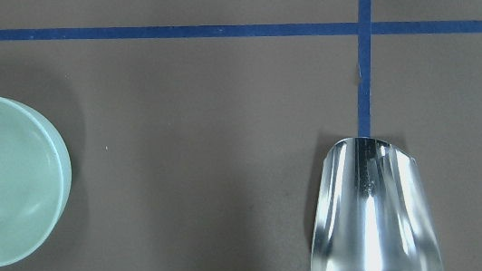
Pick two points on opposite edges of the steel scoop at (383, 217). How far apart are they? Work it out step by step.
Actual size ≈ 9.0 cm
Endpoints: (315, 217), (431, 217)
Size in pixels = 431 - 315 = 116 px
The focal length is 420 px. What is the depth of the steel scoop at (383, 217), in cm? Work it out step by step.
Distance = focal length × actual size / size in pixels = 420 × 9.0 / 116 = 32.6 cm
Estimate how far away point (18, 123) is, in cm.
37.3
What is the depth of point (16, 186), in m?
0.377
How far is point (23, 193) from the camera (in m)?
0.376
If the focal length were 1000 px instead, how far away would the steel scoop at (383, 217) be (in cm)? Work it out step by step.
Distance = focal length × actual size / size in pixels = 1000 × 9.0 / 116 = 77.6 cm
